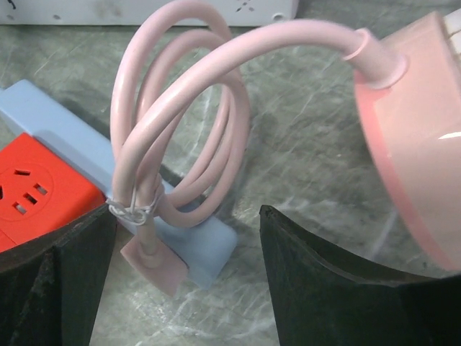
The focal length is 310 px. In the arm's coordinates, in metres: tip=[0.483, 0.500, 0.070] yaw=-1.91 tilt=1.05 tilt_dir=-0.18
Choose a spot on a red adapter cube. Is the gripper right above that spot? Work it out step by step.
Red adapter cube: pixel (26, 194)
Spot straight below the gripper: (186, 210)
Gap right in the picture: about -0.079 m
Gap up in the picture: about 0.007 m
Picture right, in the arm's axes = (cos(yaw), sin(yaw)) = (cos(-1.91), sin(-1.91)) = (-0.333, -0.943)
Picture up, in the arm's axes = (-sin(yaw), cos(yaw)) = (0.943, -0.333)
Move = gap right * picture right + gap up * picture up = -0.079 * (-0.333, -0.943) + 0.007 * (0.943, -0.333) = (0.033, 0.072) m
Goal = tip + move = (0.483, 0.500) + (0.033, 0.072) = (0.516, 0.572) m
Distance to move = sqrt(0.033^2 + 0.072^2) = 0.079 m
Lined up (within 0.02 m)? 0.079 >= 0.02, so no
